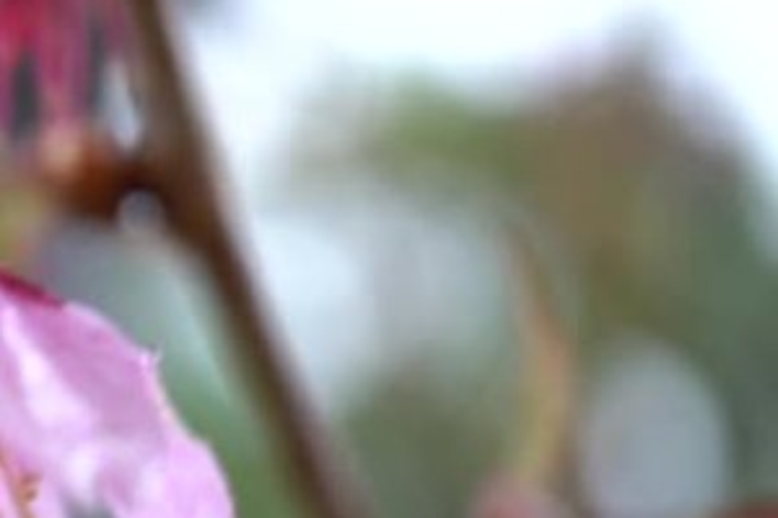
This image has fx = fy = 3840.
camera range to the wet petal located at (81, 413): 16.4 cm
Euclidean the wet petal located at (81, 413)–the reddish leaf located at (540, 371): 6.9 cm
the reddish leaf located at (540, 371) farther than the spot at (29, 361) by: 6.0 cm
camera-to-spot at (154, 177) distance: 20.7 cm
